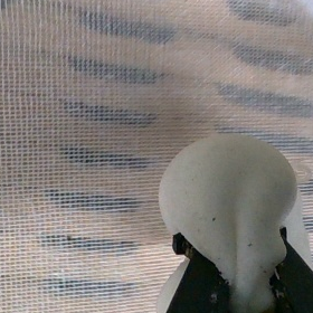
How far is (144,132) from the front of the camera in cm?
14.0

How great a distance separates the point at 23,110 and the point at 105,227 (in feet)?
0.140

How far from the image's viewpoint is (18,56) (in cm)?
12.7

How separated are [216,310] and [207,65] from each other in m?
0.092

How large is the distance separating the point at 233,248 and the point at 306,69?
89 millimetres

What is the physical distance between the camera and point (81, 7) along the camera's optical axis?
0.427ft

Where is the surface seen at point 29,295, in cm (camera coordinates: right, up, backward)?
(-3.7, -4.0, -13.3)

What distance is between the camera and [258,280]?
76 millimetres

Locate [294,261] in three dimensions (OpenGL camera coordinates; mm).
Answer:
(25, -19, -80)

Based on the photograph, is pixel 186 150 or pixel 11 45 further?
pixel 11 45

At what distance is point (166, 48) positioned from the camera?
0.458 ft

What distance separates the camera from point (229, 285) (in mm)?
75

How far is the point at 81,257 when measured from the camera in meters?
0.138

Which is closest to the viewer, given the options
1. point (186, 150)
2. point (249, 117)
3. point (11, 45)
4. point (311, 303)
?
point (311, 303)

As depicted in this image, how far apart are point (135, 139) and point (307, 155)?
6.2cm

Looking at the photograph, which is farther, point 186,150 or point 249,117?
point 249,117

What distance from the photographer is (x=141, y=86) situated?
5.47 inches
